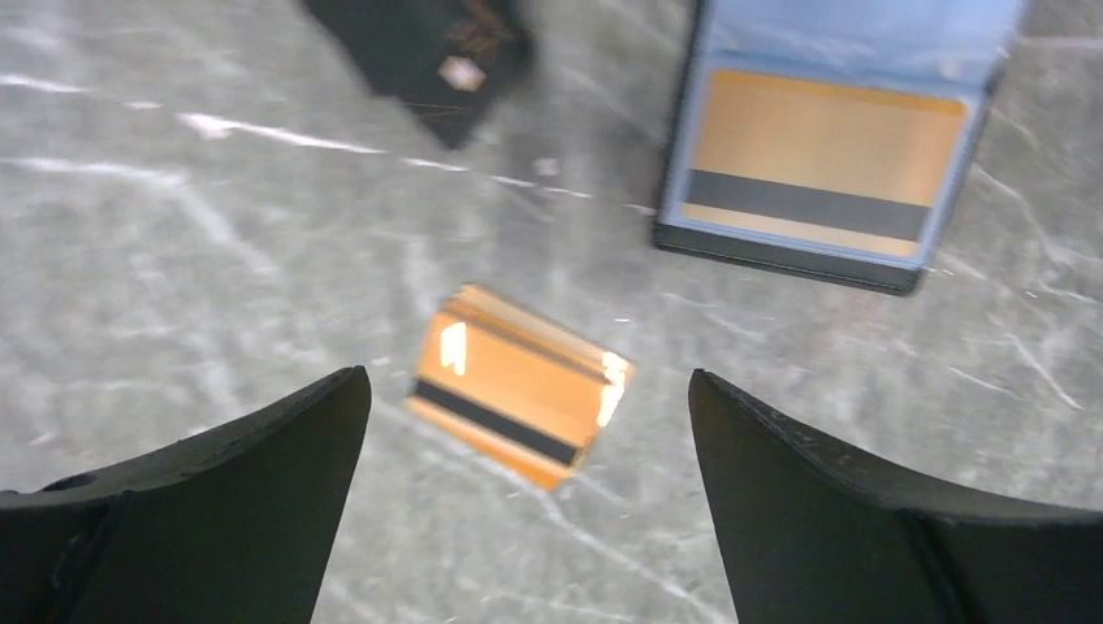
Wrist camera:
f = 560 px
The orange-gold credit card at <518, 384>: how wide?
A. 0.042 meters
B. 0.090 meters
B.

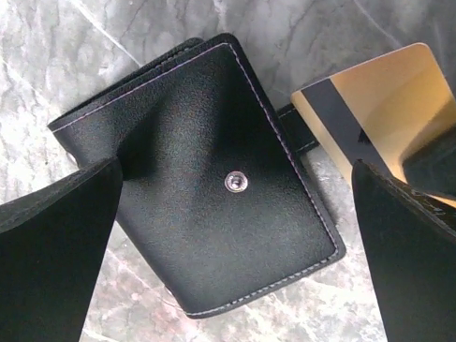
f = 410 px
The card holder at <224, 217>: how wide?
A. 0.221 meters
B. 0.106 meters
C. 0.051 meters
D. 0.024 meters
B.

